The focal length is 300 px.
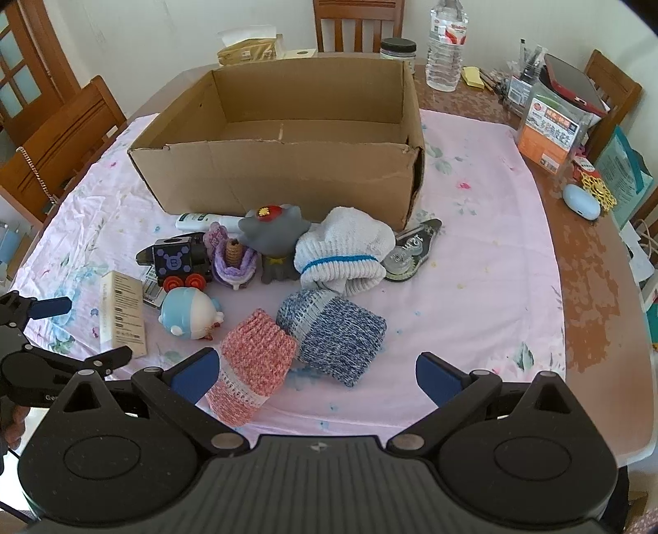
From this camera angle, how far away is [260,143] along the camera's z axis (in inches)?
8.99

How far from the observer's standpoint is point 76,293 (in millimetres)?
303

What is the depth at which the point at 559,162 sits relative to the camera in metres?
0.302

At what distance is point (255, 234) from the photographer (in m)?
0.238

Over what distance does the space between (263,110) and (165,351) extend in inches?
14.79

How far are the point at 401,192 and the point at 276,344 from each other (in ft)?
0.536

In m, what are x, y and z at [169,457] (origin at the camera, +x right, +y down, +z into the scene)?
(-0.029, 0.034, 0.047)

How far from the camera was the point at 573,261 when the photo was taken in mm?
265

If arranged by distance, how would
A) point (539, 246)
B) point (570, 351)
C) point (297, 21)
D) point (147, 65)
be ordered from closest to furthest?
point (570, 351), point (539, 246), point (297, 21), point (147, 65)

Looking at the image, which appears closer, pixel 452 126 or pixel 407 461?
pixel 407 461

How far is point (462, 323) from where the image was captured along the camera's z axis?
246 mm

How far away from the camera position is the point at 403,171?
9.04 inches

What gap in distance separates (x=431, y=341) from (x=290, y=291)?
133 mm

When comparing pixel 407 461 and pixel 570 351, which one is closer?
pixel 407 461

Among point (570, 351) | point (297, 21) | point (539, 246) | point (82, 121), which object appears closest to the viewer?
point (570, 351)

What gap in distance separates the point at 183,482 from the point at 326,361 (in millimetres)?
180

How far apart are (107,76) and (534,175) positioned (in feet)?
7.364

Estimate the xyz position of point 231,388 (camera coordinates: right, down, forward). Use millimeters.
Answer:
(-62, 76, 203)

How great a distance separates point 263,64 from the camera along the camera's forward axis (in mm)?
348

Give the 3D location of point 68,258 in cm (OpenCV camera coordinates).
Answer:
(-36.9, -3.5, 33.9)

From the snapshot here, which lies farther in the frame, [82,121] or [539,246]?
[82,121]

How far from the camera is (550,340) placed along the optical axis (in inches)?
8.83

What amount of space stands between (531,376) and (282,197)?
285 mm
